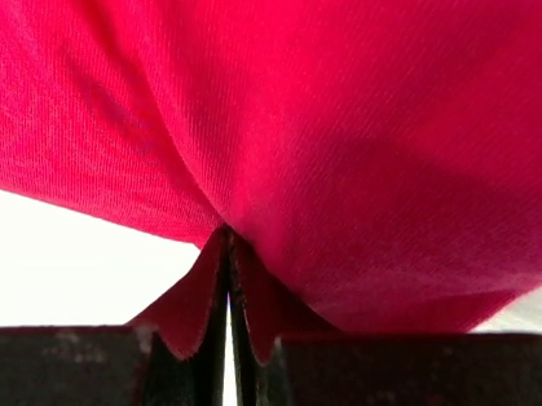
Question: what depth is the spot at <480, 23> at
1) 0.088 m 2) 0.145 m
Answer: 1)

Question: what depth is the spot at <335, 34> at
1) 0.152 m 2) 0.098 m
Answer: 2)

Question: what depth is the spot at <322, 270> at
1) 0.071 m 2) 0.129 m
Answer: 2)

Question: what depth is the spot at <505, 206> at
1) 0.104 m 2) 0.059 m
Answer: 1)

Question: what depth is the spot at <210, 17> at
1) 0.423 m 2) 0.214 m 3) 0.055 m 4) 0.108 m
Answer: 4)

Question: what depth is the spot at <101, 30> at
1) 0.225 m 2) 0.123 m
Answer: 2)

